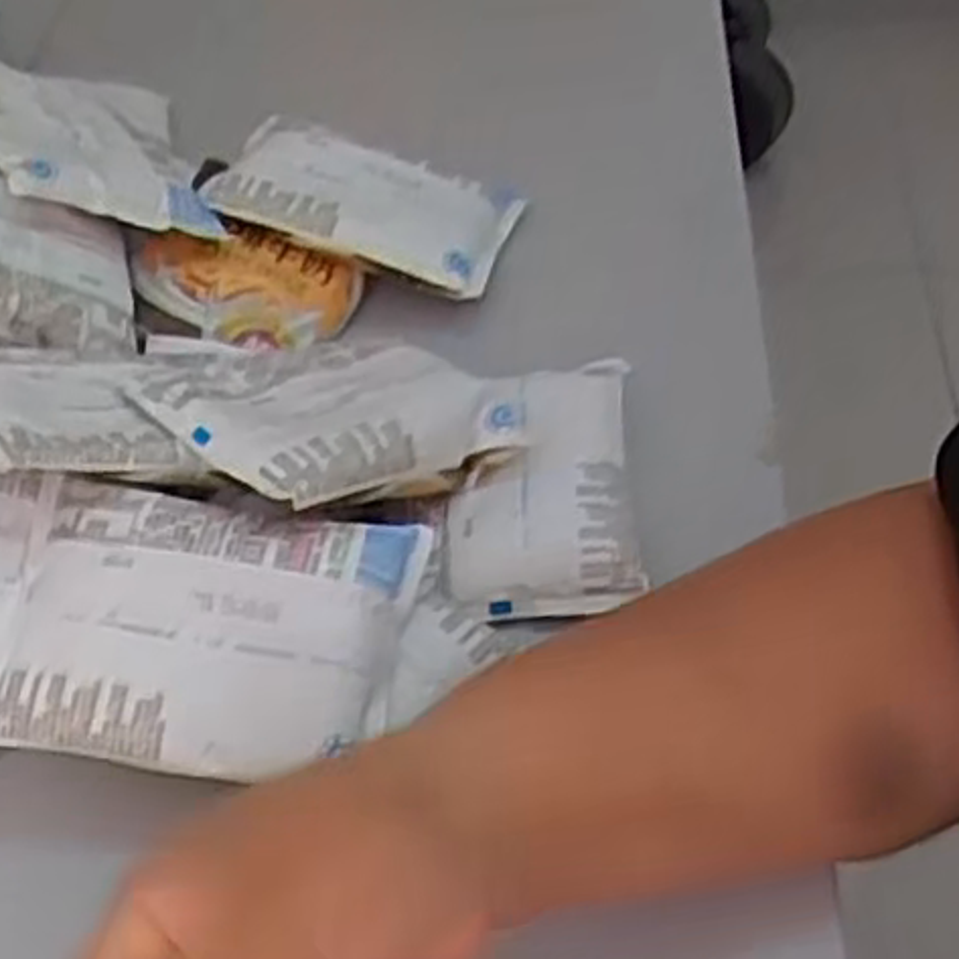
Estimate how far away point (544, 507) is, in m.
0.502
